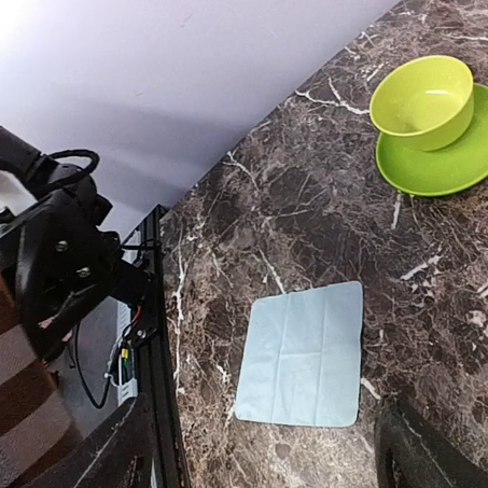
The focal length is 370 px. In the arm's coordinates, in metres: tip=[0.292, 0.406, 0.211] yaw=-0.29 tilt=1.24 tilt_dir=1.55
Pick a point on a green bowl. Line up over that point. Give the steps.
Green bowl: pixel (423, 99)
Spot straight below the gripper: (436, 445)
Error right in the image ~ 0.089 m (measured in the arm's xy plane; from this camera angle, the point appears left of the landing spot)
Error up in the image ~ 0.325 m
Image right, in the arm's axes = (cos(yaw), sin(yaw)) = (cos(-0.29), sin(-0.29)) = (0.958, -0.286)
Image up, in the arm's axes = (-sin(yaw), cos(yaw)) = (0.286, 0.958)
Move = error right * image right + error up * image up = 0.089 * (0.958, -0.286) + 0.325 * (0.286, 0.958) = (0.178, 0.286) m
New position = tip + move = (0.292, 0.406) + (0.178, 0.286) = (0.470, 0.692) m
Distance to move = sqrt(0.178**2 + 0.286**2) = 0.337 m
Lined up to begin with (within 0.02 m)? 0.337 >= 0.02, so no
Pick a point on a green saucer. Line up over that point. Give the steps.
Green saucer: pixel (466, 154)
Spot straight below the gripper: (436, 445)
Error right in the image ~ 0.100 m
Error up in the image ~ 0.236 m
Image right, in the arm's axes = (cos(yaw), sin(yaw)) = (cos(-0.29), sin(-0.29)) = (0.958, -0.286)
Image up, in the arm's axes = (-sin(yaw), cos(yaw)) = (0.286, 0.958)
Move = error right * image right + error up * image up = 0.100 * (0.958, -0.286) + 0.236 * (0.286, 0.958) = (0.163, 0.197) m
New position = tip + move = (0.292, 0.406) + (0.163, 0.197) = (0.455, 0.603) m
Distance to move = sqrt(0.163**2 + 0.197**2) = 0.256 m
Lined up to begin with (within 0.02 m)? 0.256 >= 0.02, so no
